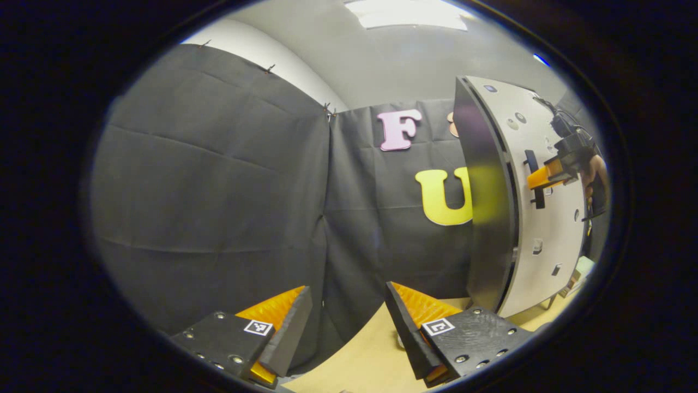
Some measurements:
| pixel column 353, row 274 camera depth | 0.911 metres. |
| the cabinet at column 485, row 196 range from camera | 0.440 metres. |
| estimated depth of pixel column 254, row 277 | 0.559 metres. |
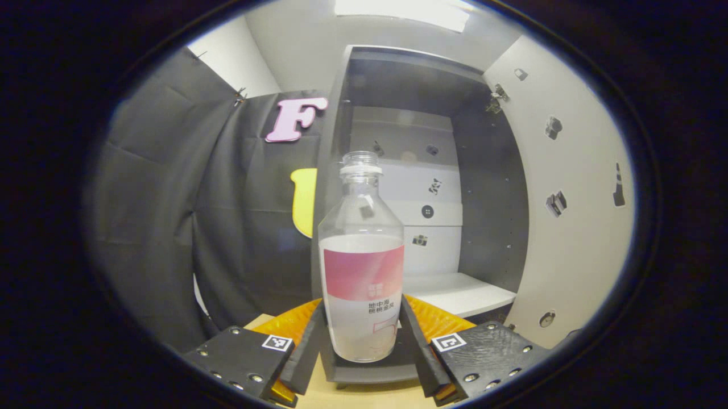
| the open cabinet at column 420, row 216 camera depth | 0.515 metres. |
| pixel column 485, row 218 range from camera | 0.397 metres. |
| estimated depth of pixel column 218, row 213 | 0.664 metres. |
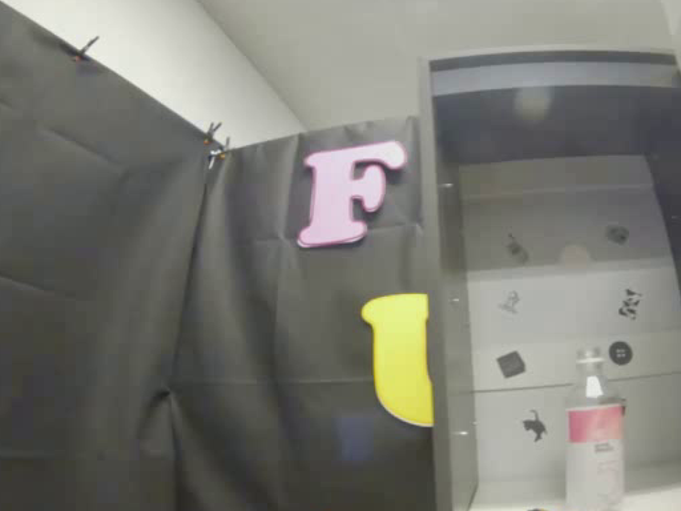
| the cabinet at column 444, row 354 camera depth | 0.376 metres. |
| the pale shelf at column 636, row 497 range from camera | 0.332 metres. |
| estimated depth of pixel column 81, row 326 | 0.861 metres. |
